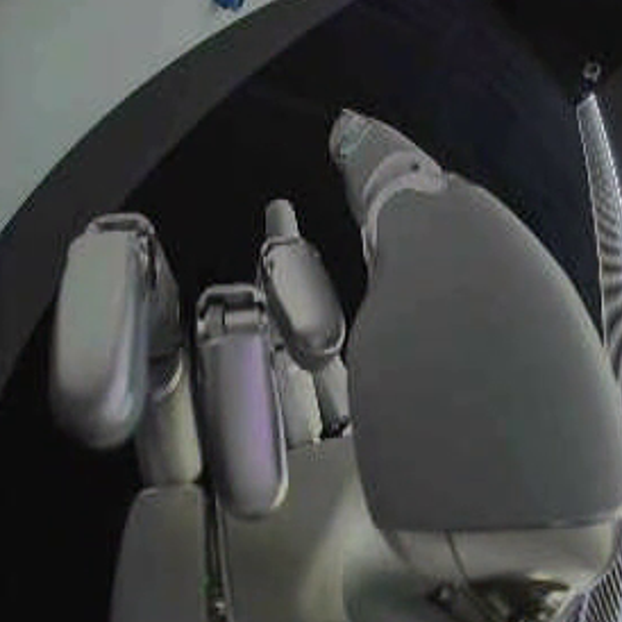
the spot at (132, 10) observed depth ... 14 centimeters
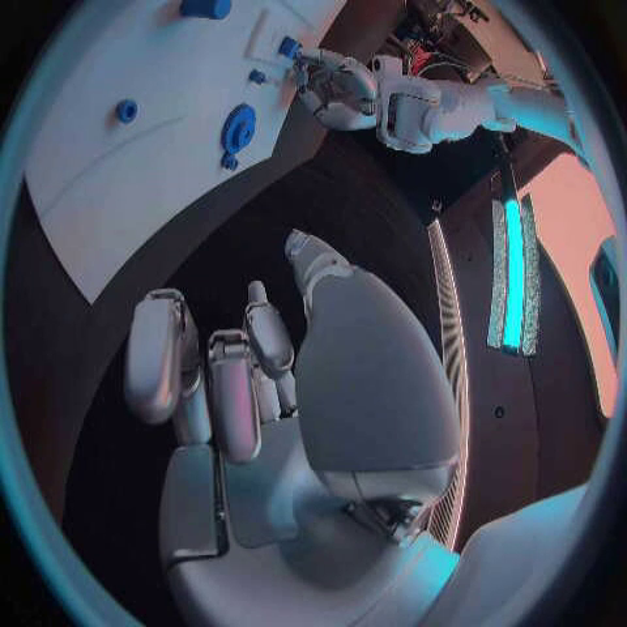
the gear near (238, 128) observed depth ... 17 centimeters
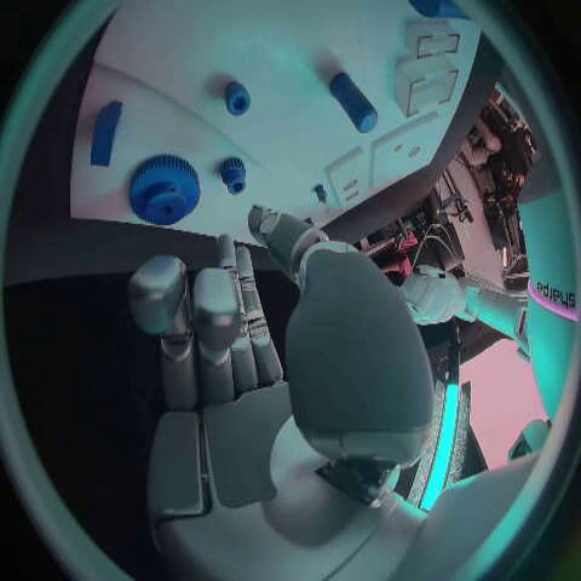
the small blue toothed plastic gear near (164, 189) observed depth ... 10 centimeters
